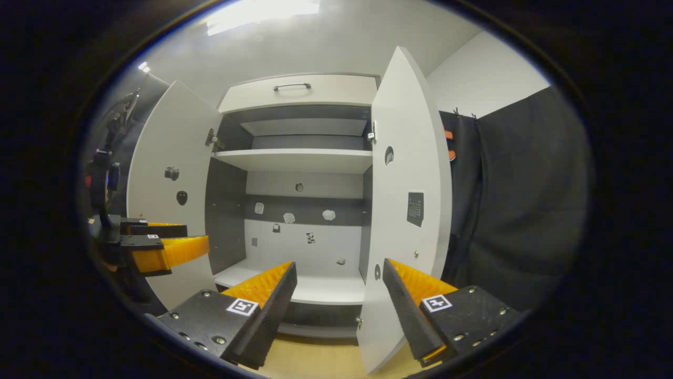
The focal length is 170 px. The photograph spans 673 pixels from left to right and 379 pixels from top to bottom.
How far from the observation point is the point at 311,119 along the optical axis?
0.552m

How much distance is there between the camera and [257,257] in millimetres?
640

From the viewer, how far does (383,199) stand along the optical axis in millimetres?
308

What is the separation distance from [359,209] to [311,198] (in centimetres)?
20.3

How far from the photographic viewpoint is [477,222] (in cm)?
64.1

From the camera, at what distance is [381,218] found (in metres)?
0.314

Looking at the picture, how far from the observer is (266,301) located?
76 mm

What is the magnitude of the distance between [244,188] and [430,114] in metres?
0.736

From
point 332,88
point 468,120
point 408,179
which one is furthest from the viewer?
point 468,120

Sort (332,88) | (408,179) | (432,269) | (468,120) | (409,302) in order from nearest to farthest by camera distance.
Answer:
(409,302) → (432,269) → (408,179) → (332,88) → (468,120)

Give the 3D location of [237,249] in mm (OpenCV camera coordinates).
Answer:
(-429, 271, 595)

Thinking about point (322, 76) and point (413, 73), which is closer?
point (413, 73)

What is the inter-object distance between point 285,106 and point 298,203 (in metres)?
0.425

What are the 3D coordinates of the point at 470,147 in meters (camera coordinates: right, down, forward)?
(0.687, -0.272, 0.644)

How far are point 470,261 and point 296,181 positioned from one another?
1024 mm

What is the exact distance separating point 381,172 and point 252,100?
48.7cm

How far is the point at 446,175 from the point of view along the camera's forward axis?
129 millimetres

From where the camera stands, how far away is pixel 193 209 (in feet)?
1.195

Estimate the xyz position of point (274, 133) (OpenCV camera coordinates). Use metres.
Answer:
(-0.287, -0.306, 0.675)

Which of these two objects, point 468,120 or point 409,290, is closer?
point 409,290

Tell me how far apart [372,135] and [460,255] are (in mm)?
811

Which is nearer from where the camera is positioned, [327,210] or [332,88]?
[332,88]

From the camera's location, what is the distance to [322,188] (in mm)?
679
